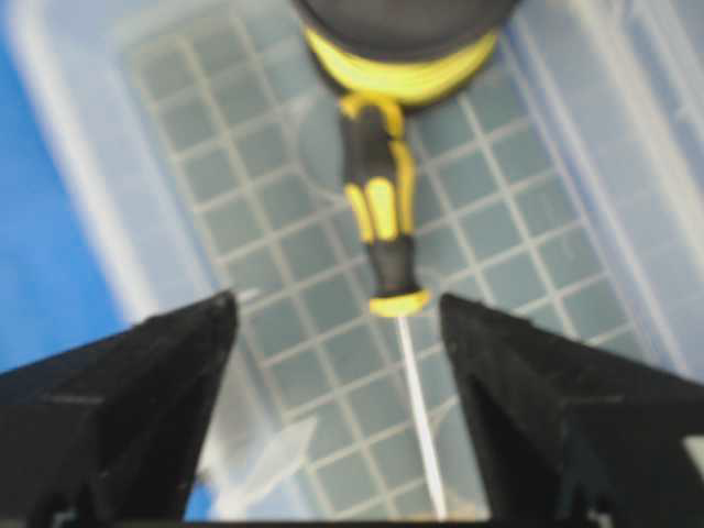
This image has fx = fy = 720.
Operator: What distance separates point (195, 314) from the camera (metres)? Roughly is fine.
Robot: 0.13 metres
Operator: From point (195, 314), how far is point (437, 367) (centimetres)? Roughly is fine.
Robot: 19 centimetres
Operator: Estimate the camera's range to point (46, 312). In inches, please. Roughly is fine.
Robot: 12 inches
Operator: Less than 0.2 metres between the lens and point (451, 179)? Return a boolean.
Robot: False
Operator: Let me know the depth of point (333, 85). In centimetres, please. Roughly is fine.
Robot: 29 centimetres
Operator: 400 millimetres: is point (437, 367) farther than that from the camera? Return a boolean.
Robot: False
